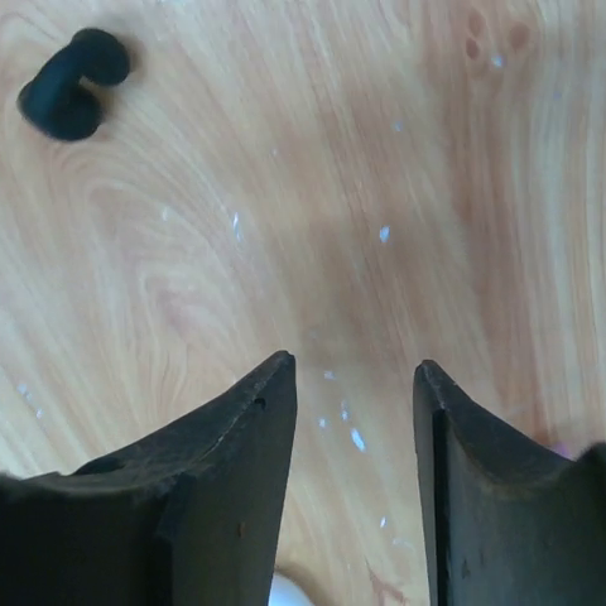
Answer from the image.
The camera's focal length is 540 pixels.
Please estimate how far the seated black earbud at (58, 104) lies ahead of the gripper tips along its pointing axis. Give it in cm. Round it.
Roughly 3 cm ahead of the tips.
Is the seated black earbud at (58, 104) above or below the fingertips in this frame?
In the frame, the seated black earbud at (58, 104) is above the fingertips.
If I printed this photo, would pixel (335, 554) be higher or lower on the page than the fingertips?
In the photo, pixel (335, 554) appears lower than the fingertips.
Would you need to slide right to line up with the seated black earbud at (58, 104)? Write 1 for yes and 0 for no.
0
